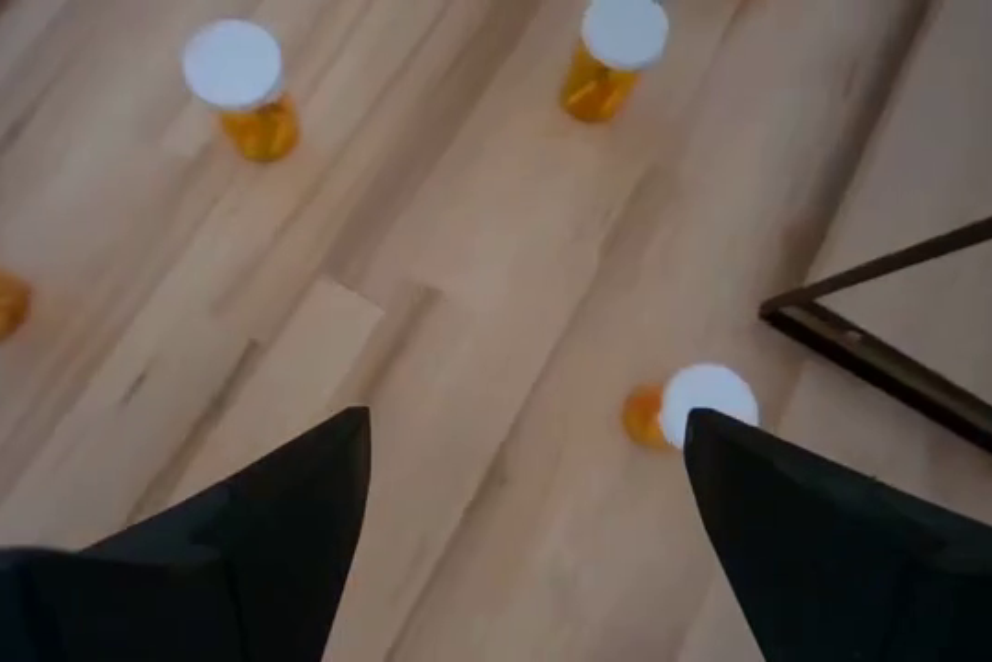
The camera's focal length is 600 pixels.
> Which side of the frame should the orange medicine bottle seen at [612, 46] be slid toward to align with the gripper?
left
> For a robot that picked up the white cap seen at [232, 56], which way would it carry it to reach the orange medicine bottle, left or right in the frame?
right
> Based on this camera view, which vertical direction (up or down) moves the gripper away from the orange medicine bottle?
down
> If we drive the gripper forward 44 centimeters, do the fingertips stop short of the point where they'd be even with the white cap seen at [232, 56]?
nope
